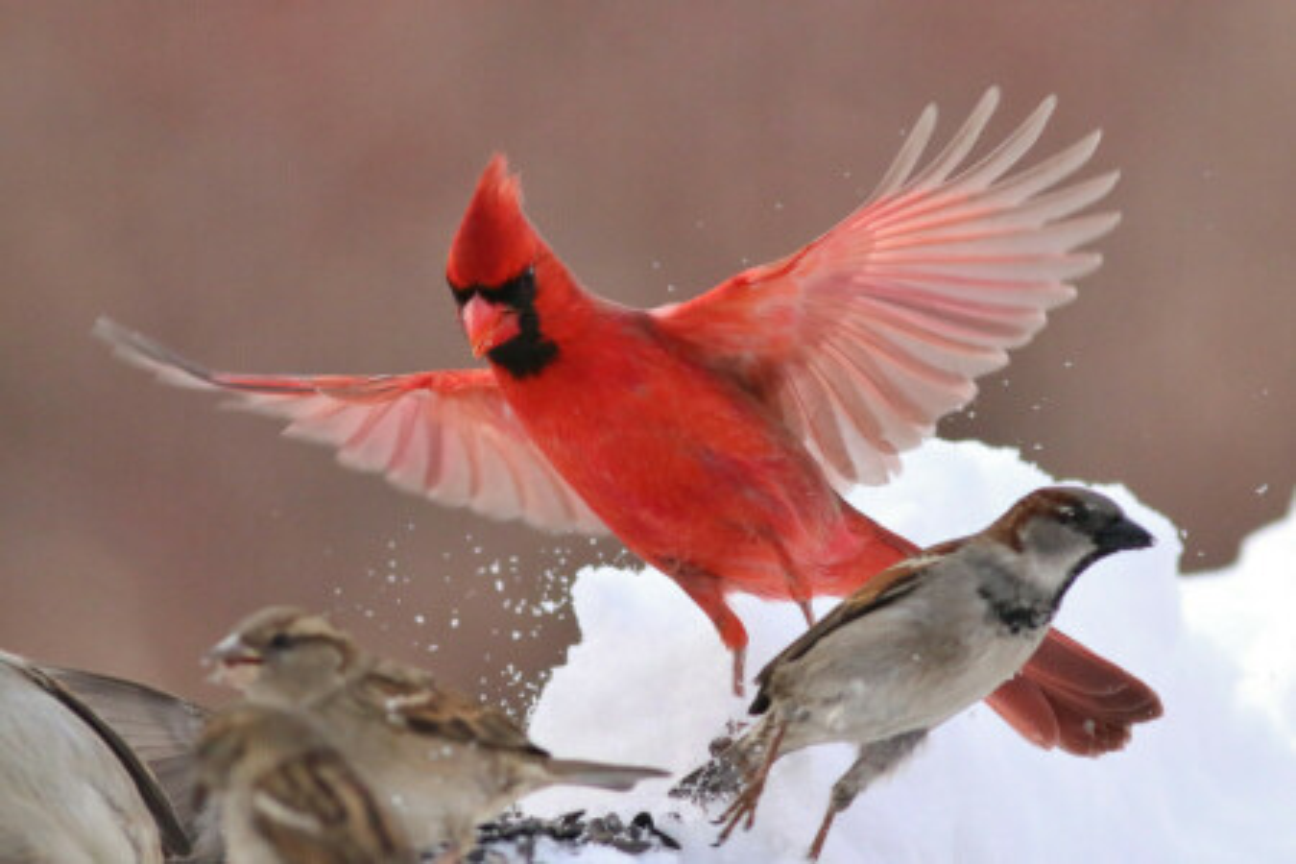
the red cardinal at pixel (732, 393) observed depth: 68.6cm
